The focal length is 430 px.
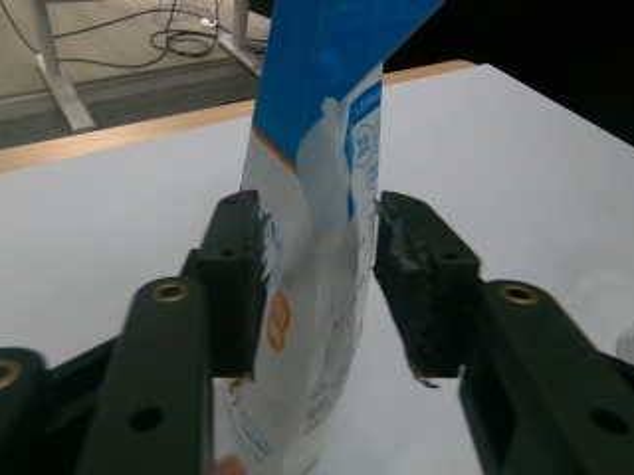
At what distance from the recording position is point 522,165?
412mm

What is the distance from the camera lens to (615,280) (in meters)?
0.326

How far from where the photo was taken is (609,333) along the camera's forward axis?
0.944 feet

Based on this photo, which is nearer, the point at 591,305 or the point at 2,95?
the point at 591,305

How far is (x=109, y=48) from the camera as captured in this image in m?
1.714

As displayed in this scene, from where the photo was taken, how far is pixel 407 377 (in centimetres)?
23.4

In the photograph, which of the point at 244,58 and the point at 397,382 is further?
the point at 244,58

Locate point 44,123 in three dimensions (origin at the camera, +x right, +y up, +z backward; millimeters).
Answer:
(-874, 366, -1320)

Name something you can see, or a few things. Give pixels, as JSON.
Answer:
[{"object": "pouch", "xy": [314, 149]}]

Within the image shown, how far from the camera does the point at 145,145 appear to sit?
0.318 m

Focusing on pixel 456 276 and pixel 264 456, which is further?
pixel 264 456

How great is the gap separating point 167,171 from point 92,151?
0.071 metres

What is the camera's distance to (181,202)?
0.286 metres

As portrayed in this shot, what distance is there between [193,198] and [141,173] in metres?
0.044

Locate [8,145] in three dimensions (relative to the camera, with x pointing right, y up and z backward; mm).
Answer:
(-917, 275, -1217)

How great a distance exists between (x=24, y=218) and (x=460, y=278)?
10.41 inches

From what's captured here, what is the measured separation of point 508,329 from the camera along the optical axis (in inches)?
2.63

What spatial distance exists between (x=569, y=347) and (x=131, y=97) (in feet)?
5.552
